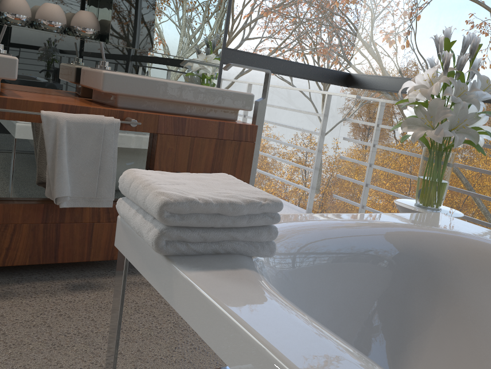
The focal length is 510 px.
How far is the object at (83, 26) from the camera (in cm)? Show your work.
Edge pixels: (70, 25), (99, 25)
Real size ~ 14.4 cm
Apparent size = 99 - 70 = 29 px
Distance from the camera = focal length * real size / apparent size = 510 * 14.4 / 29 = 253.2 cm
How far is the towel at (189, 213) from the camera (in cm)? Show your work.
Edge pixels: (116, 209), (280, 216)
Real size ~ 39.6 cm
Apparent size = sqrt((280 - 116)**2 + (216 - 209)**2) = 164 px
Distance from the camera = focal length * real size / apparent size = 510 * 39.6 / 164 = 123.1 cm
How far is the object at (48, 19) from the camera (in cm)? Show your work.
Edge pixels: (34, 17), (66, 17)
Real size ~ 14.6 cm
Apparent size = 66 - 34 = 32 px
Distance from the camera = focal length * real size / apparent size = 510 * 14.6 / 32 = 232.7 cm
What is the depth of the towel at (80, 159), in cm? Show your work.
Edge pixels: (80, 113), (80, 207)
Real size ~ 36.0 cm
Apparent size = 207 - 113 = 94 px
Distance from the camera = focal length * real size / apparent size = 510 * 36.0 / 94 = 195.3 cm
